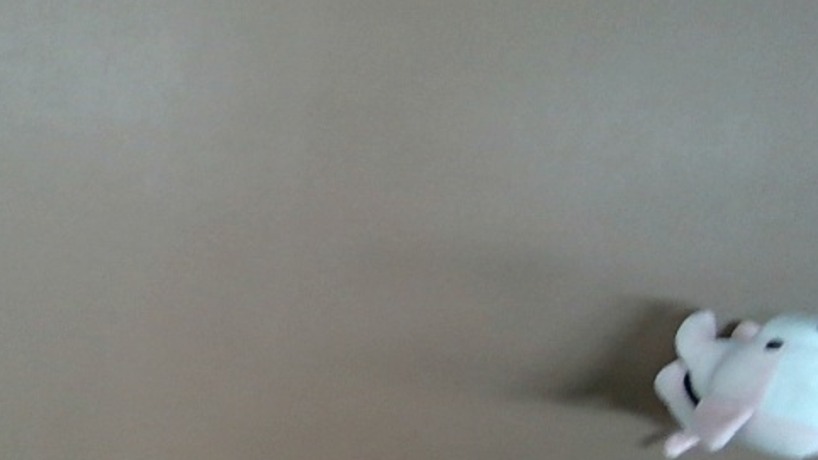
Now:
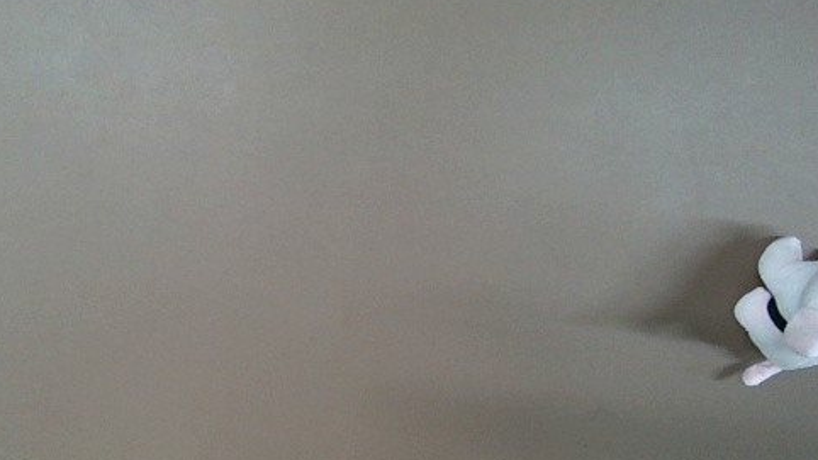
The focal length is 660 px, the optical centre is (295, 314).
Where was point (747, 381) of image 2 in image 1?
[669, 450]
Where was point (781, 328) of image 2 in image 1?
[696, 402]
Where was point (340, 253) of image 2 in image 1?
[268, 337]
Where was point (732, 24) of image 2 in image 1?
[640, 110]
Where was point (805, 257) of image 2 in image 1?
[718, 333]
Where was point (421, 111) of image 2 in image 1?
[342, 198]
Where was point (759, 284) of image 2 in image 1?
[676, 358]
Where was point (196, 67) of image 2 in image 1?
[116, 160]
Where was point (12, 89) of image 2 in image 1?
out of view
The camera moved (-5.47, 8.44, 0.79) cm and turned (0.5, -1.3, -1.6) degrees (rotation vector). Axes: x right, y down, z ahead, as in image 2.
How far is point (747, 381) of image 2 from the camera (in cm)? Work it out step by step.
Same point in image 1: (669, 450)
Lens distortion: small
Corrected for the turn = (669, 450) rotated by (-0.5, 1.3, 1.6) degrees = (686, 469)
Disparity in y = 469 - 381 = 88 px
Pixels from centre = 469 - 314 = 155 px
Depth = (focal length · move down - pixels from centre · move ahead) / disparity = (660 · 8.44 - 155 · 0.79) / 88 = (5570.4 - 122.45) / 88 = 5447.95 / 88 = 61.9 cm
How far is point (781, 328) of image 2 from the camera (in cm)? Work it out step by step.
Same point in image 1: (696, 402)
Lens distortion: small
Corrected for the turn = (696, 402) rotated by (-0.5, 1.3, 1.6) degrees = (715, 421)
Disparity in y = 421 - 328 = 93 px
Pixels from centre = 421 - 314 = 107 px
Depth = (focal length · move down - pixels from centre · move ahead) / disparity = (660 · 8.44 - 107 · 0.79) / 93 = (5570.4 - 84.53) / 93 = 5485.87 / 93 = 59.0 cm
